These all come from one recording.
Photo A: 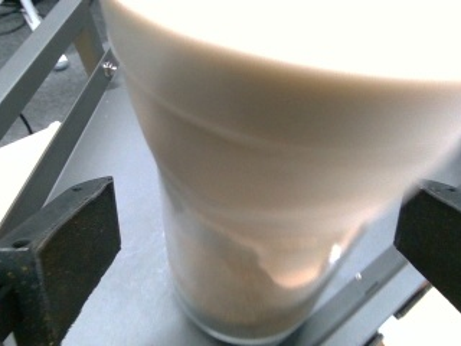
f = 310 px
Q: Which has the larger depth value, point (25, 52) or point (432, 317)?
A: point (432, 317)
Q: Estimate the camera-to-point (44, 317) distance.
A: About 61 mm from the camera.
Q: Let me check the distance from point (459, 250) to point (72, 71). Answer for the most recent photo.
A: Roughly 1725 mm in a straight line.
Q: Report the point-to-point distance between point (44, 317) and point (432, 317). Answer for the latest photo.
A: The distance is about 294 mm.
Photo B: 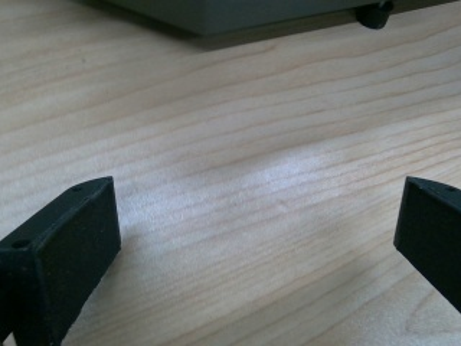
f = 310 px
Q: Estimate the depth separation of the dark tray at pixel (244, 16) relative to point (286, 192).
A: 22 mm farther.
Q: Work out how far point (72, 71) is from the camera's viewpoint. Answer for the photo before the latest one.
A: Depth: 1500 mm.
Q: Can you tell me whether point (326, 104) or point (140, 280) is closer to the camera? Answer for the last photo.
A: Point (140, 280) is in front.
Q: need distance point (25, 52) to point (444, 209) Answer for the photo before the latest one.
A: roughly 243 mm
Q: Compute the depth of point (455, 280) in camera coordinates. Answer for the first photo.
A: I'd estimate 74 mm.
